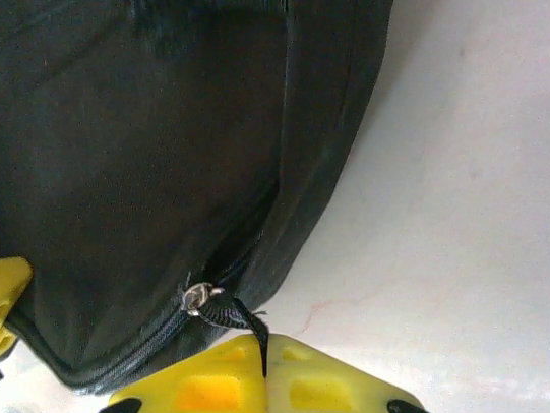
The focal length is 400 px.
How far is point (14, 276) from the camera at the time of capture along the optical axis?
0.757ft

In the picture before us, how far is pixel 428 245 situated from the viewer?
150 mm

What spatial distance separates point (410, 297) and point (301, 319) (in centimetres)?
5.3

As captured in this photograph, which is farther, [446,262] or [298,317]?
[298,317]

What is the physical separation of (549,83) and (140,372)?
0.539 feet

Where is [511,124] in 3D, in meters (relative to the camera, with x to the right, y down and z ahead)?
(0.076, -0.026, 0.130)

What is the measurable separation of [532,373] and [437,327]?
32 millimetres

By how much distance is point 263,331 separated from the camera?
92 millimetres

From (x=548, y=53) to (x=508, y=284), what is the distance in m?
0.074

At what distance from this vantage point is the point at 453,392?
0.154 metres

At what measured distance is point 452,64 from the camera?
13.6 centimetres

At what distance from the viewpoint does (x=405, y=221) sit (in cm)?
15.4

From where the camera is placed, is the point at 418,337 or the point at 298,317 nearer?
the point at 418,337

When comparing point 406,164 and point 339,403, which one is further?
point 406,164

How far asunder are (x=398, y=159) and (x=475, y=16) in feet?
0.169

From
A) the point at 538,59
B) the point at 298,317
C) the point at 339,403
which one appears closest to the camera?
the point at 339,403

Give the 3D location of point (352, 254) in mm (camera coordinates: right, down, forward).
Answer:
(32, 20, 168)

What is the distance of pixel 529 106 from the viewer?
0.127 metres

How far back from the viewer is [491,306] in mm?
142

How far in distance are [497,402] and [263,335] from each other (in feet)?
0.358

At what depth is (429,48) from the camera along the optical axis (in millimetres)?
139

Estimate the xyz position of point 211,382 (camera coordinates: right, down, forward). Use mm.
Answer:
(-11, 32, 71)

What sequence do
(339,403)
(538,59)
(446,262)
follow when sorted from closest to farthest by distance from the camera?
(339,403), (538,59), (446,262)
